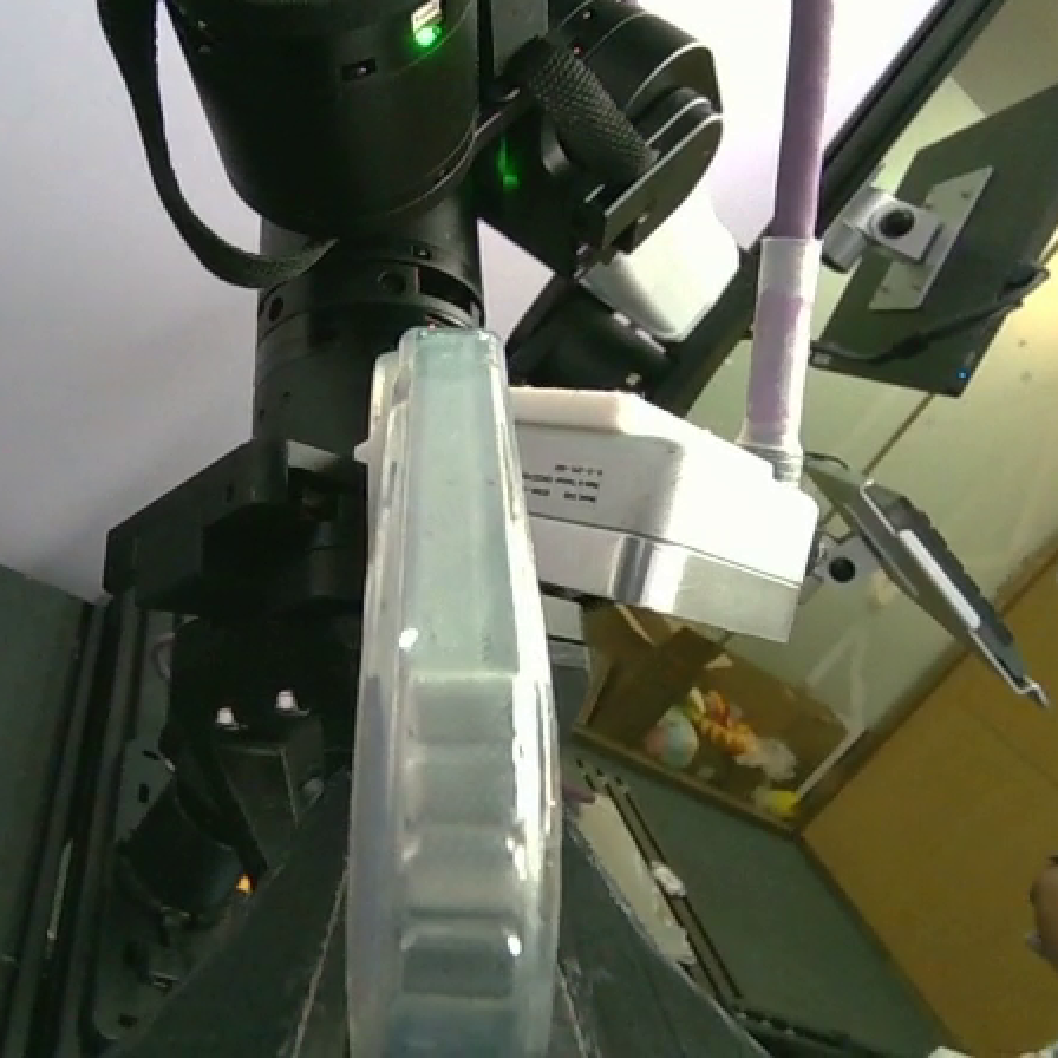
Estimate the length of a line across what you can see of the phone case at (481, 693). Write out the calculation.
Actual size ≈ 1.3 cm
Edge pixels: (360, 693), (551, 693)
Apparent size = 551 - 360 = 191 px
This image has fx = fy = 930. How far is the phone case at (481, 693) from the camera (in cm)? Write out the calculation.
Distance from the camera = focal length * actual size / apparent size = 930 * 1.3 / 191 = 6.3 cm
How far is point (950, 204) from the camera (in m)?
0.726
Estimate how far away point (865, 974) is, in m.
2.905
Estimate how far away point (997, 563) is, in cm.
332.9
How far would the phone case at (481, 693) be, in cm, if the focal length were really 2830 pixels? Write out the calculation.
Distance from the camera = focal length * actual size / apparent size = 2830 * 1.3 / 191 = 19.3 cm
